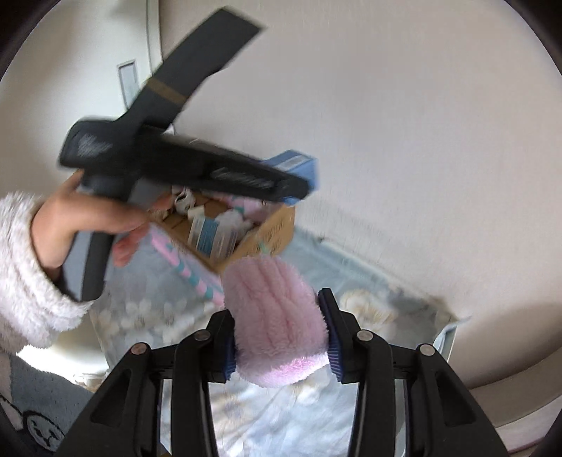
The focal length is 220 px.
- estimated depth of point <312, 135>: 24.6 centimeters
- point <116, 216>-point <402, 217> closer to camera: point <116, 216>
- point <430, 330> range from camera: 24.0 centimeters
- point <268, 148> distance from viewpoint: 30.6 centimeters
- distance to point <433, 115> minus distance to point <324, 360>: 5.2 centimeters
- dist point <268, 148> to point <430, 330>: 37.0 centimeters
